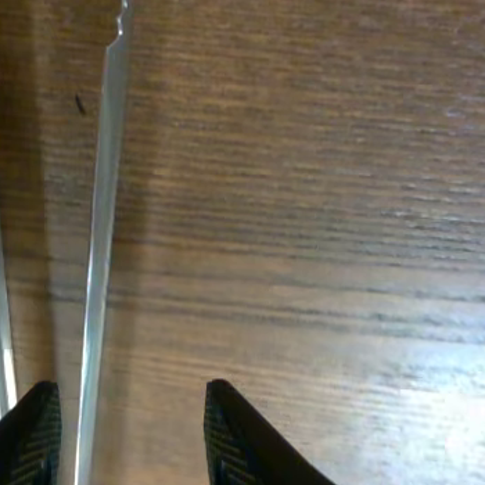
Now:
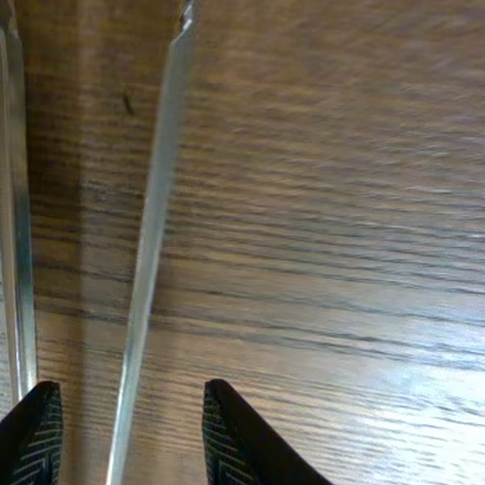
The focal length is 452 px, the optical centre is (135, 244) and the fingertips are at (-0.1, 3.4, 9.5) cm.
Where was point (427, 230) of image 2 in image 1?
[358, 210]
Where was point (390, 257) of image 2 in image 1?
[326, 236]
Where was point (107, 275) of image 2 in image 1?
[71, 261]
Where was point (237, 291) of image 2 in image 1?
[188, 272]
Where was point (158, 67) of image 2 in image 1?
[104, 70]
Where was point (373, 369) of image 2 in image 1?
[323, 340]
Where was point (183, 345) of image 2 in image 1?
[142, 323]
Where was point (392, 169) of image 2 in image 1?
[320, 155]
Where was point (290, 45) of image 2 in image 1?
[220, 46]
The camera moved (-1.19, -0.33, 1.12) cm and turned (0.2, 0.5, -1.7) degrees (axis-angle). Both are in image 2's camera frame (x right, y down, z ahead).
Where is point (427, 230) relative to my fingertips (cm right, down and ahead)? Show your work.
In image 1: (358, 210)
Lens distortion: small
Corrected for the turn = (358, 210) rotated by (-0.2, -0.5, 1.7) degrees = (354, 218)
Disparity in x = 354 - 427 = -73 px
Pixels from centre = 354 - 135 = 219 px
Depth = (focal length * move right - pixels from centre * move ahead) / disparity = (452 * (-1.19) - 219 * 1.12) / (-73) = (-537.88 - 245.28) / (-73) = -783.16 / (-73) = 10.7 cm
Right of the camera = (x - centre x) * depth / focal length = (427 - 135) * 10.7 / 452 = 6.9 cm
Down from the camera = (y - centre y) * depth / focal length = (230 - 244) * 10.7 / 452 = -0.3 cm
Offset = (right, down, depth) - fingertips = (6.9, -0.3, 10.7) - (-0.1, 3.4, 9.5) = (7.0, -3.7, 1.2) cm
Is that point where the fingertips would close? no
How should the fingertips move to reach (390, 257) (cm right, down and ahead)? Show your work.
In image 1: (326, 236)
Lens distortion: small
Corrected for the turn = (326, 236) rotated by (-0.2, -0.5, 1.7) degrees = (321, 243)
Disparity in x = 321 - 390 = -69 px
Pixels from centre = 321 - 135 = 186 px
Depth = (focal length * move right - pixels from centre * move ahead) / disparity = (452 * (-1.19) - 186 * 1.12) / (-69) = (-537.88 - 208.32) / (-69) = -746.2 / (-69) = 10.8 cm
Right of the camera = (x - centre x) * depth / focal length = (390 - 135) * 10.8 / 452 = 6.1 cm
Down from the camera = (y - centre y) * depth / focal length = (257 - 244) * 10.8 / 452 = 0.3 cm
Offset = (right, down, depth) - fingertips = (6.1, 0.3, 10.8) - (-0.1, 3.4, 9.5) = (6.2, -3.1, 1.3) cm
Is that point where the fingertips would close? no
